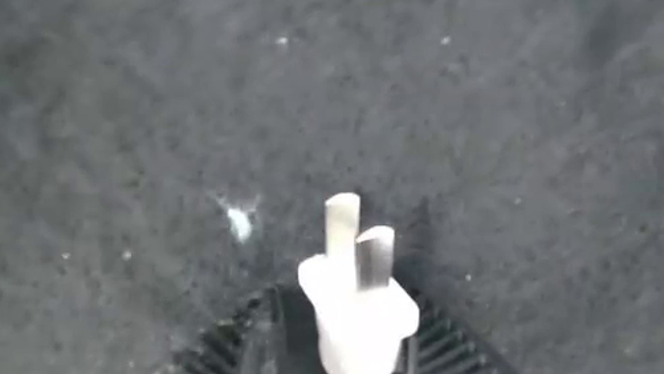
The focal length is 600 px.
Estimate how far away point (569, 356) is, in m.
0.120
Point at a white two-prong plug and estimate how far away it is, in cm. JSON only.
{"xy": [365, 311], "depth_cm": 10.4}
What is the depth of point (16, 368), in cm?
12.5
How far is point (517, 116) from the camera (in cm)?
9.8
